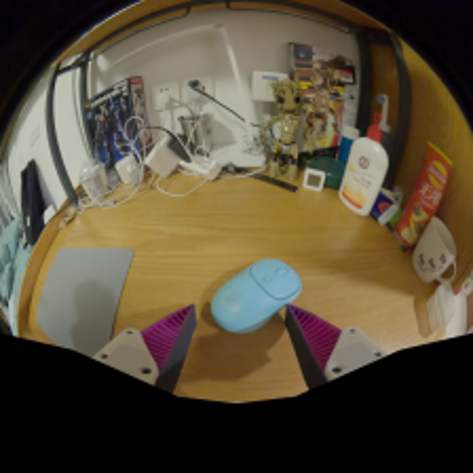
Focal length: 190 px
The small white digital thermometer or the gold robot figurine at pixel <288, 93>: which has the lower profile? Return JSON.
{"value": "small white digital thermometer"}
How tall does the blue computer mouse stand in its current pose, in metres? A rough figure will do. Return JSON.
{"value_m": 0.05}
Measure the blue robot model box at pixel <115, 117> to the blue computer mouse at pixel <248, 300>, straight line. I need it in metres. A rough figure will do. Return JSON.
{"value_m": 0.56}
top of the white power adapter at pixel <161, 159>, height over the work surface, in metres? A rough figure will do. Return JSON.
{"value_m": 0.10}
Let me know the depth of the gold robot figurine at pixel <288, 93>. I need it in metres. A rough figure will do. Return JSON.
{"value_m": 0.30}
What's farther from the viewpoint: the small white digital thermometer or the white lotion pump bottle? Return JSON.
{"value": "small white digital thermometer"}
